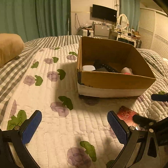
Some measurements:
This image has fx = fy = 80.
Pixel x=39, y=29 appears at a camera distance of 153 centimeters.
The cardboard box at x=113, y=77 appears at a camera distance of 15 centimeters.
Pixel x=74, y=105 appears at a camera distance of 19 centimeters.
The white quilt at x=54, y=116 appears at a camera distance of 14 centimeters.
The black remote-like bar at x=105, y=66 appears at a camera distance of 27 centimeters.
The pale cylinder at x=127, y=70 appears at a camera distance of 25 centimeters.
